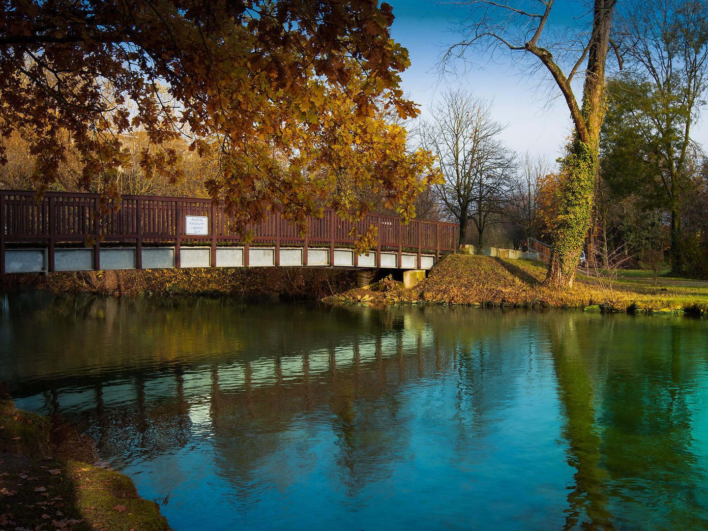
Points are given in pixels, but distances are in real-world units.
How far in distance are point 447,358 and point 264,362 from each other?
13.7 ft

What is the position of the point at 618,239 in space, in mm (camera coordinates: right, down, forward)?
(17579, -1744, 41964)

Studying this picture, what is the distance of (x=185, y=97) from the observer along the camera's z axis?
8.28 metres

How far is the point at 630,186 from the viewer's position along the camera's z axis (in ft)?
110

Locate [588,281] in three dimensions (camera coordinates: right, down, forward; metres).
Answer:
(9.92, 0.70, 26.75)

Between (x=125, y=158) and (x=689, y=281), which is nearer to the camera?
(x=125, y=158)

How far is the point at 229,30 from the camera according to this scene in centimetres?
695

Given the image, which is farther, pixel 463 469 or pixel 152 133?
pixel 152 133

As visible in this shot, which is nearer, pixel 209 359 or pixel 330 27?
pixel 330 27

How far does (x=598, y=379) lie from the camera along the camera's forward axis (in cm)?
1217

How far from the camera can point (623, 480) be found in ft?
23.6

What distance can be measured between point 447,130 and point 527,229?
11.4 meters

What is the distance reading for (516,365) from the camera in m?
13.7

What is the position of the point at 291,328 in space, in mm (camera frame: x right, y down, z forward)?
(-1980, 2002, 20510)

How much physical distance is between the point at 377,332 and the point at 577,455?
1134 centimetres

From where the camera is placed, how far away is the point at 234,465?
793cm

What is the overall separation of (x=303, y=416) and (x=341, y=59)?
5.71m

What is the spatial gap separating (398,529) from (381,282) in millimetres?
22703

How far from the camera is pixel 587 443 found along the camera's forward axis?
8.52 m

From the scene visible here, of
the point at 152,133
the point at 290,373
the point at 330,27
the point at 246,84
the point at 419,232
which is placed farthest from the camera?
the point at 419,232

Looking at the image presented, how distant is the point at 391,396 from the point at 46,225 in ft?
34.0

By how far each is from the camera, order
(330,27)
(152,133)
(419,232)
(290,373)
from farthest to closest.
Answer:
(419,232), (290,373), (152,133), (330,27)

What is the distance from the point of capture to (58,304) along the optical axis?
93.5ft
